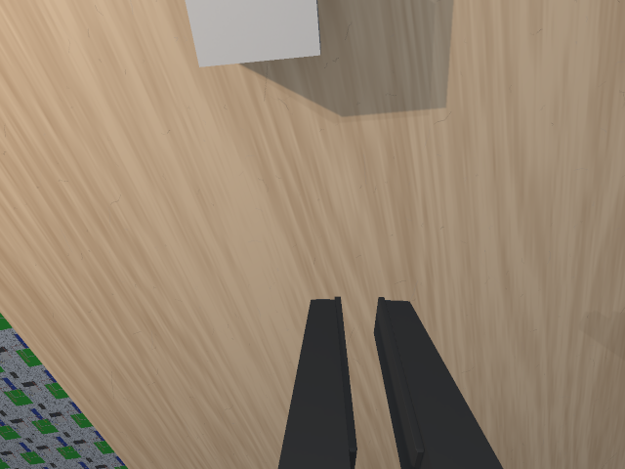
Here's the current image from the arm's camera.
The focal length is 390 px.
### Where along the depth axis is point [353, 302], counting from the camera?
Point [353, 302] is at a depth of 25.2 cm.

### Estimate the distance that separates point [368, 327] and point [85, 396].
From point [368, 327] to point [85, 396] it is 22.7 cm.

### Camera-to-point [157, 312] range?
From where the picture was taken, point [157, 312] is about 26.0 cm away.

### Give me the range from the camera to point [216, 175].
Point [216, 175] appears at a camera distance of 21.3 cm.

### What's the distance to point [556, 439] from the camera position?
In this image, the depth of point [556, 439] is roughly 31.5 cm.

